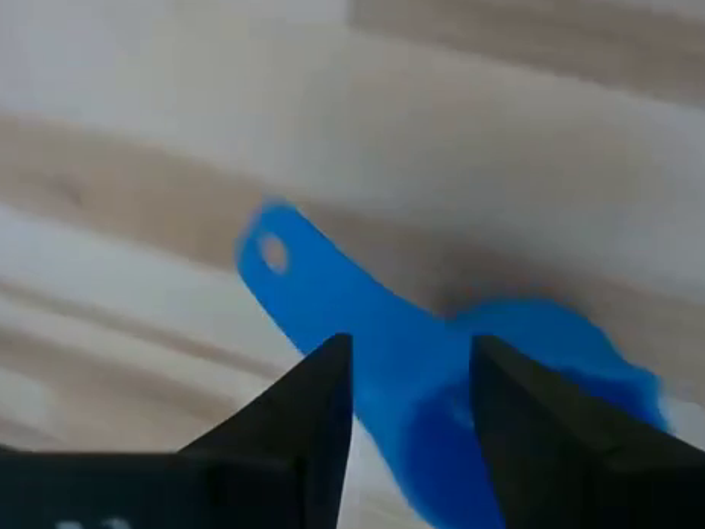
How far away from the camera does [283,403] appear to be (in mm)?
72

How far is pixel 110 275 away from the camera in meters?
0.185

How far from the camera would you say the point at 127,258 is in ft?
0.589

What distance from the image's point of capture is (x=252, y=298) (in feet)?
0.554

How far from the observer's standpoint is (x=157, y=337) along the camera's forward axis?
19.1cm

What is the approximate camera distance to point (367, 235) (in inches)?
5.90

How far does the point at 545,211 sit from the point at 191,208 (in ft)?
0.360

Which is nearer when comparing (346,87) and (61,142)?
(346,87)

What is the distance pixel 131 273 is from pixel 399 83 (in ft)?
0.388

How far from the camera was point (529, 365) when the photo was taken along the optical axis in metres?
0.086

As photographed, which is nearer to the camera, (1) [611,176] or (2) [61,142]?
(1) [611,176]

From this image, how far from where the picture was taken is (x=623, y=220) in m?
0.128

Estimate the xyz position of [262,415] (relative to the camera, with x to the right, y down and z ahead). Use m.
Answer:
(-0.012, 0.021, 0.068)

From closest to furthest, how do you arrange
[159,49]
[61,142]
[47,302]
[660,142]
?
[660,142] < [159,49] < [61,142] < [47,302]

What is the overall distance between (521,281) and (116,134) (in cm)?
13.4

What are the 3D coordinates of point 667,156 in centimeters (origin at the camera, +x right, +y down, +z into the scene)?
(7.8, -2.7, 12.0)

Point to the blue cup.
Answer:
(434, 430)

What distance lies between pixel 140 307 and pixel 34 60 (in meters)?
0.088
